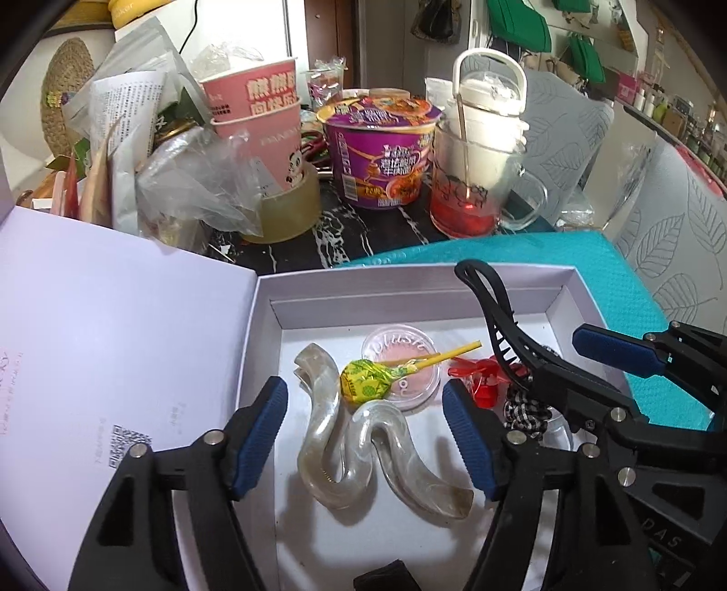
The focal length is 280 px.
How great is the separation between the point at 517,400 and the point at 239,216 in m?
0.207

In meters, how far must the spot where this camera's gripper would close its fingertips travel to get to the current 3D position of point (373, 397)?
0.011

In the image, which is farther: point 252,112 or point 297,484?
point 252,112

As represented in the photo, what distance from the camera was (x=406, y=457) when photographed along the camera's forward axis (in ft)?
0.359

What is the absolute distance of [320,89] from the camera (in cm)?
40.4

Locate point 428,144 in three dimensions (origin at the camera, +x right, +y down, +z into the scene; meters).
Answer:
(0.067, -0.163, 0.240)

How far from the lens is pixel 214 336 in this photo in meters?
0.114

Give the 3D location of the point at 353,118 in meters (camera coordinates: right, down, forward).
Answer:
(-0.008, -0.180, 0.221)

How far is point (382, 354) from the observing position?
16.2 cm

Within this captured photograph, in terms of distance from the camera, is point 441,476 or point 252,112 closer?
point 441,476

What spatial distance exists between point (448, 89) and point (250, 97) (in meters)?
0.291

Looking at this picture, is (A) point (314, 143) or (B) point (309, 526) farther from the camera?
(A) point (314, 143)

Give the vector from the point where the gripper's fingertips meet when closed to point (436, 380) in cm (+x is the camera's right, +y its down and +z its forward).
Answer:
(4.4, 0.8, 2.6)

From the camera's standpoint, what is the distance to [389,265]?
0.150 m

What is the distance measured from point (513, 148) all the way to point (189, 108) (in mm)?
380

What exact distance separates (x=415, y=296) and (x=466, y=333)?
4.9cm

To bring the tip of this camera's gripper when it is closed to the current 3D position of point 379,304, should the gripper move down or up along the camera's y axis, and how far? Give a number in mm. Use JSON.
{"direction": "up", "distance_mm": 37}

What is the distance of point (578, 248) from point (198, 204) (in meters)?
0.347

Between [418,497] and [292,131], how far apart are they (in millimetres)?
261

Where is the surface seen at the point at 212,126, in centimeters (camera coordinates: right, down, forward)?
(-12.5, -15.1, 17.2)

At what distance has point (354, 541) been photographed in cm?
11.0

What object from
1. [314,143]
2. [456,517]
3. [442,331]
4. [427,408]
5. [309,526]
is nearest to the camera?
[456,517]

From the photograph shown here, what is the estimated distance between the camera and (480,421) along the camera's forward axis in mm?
82

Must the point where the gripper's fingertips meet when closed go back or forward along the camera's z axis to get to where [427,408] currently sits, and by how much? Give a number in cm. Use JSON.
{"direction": "forward", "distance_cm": 2.4}

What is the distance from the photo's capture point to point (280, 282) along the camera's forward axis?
0.497 ft

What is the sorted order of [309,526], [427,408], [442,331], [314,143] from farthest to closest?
[314,143] > [442,331] > [427,408] > [309,526]

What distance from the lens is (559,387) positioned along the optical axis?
9.7 cm
